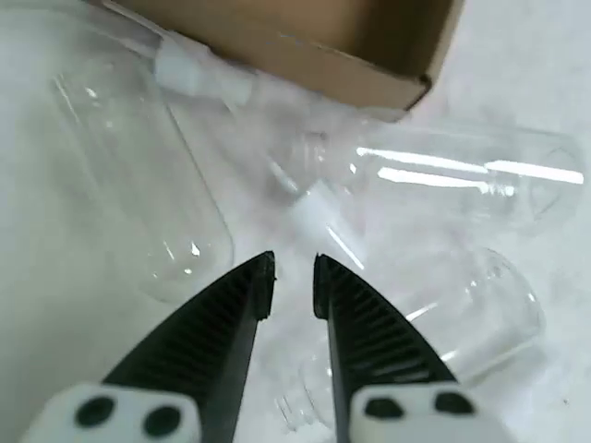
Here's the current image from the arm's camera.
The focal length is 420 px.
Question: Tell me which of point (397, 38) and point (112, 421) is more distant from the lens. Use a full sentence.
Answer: Checking point (397, 38) against point (112, 421), the farther from the camera turns out to be point (397, 38).

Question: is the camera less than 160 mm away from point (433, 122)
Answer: nope

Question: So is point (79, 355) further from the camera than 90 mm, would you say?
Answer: yep

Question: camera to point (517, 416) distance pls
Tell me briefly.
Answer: Point (517, 416) is at a depth of 200 mm.

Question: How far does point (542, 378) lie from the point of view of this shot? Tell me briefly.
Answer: By my estimate, point (542, 378) is 202 mm from the camera.

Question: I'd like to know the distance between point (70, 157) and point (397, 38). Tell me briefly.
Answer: Point (70, 157) and point (397, 38) are 165 mm apart.

